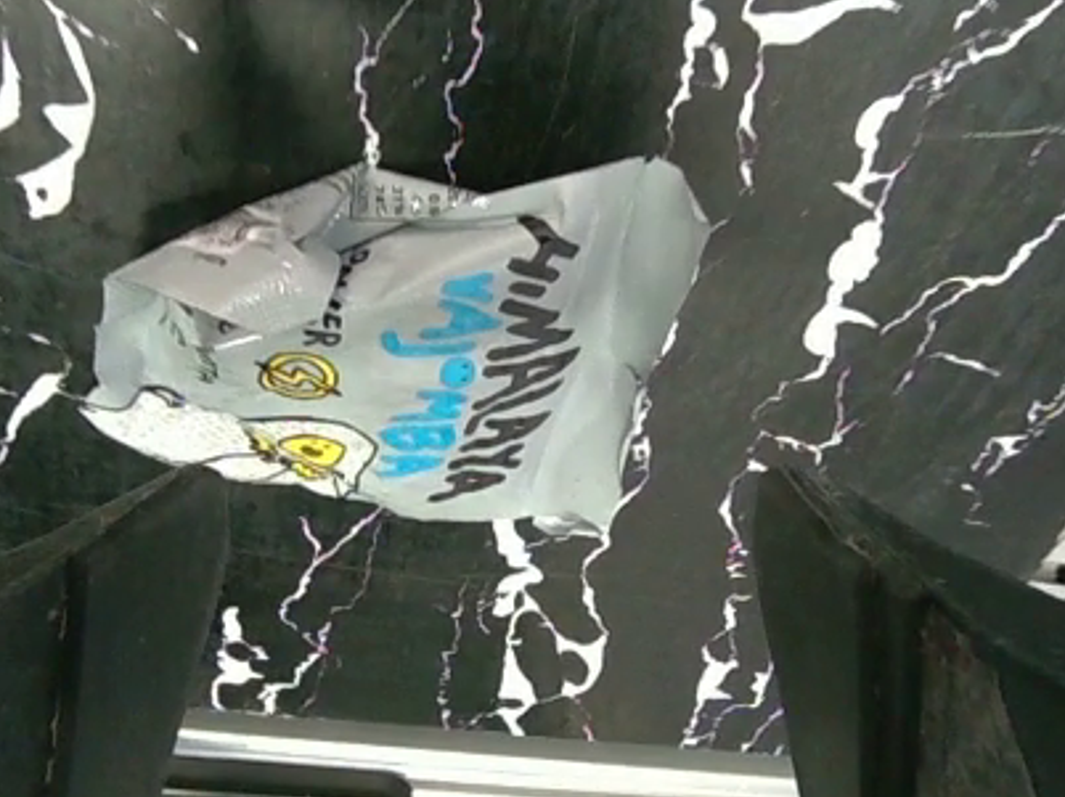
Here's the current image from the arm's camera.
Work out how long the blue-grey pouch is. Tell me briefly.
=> I'd say 9.6 centimeters.
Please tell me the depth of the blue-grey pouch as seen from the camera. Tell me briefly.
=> That's 17.2 centimeters.
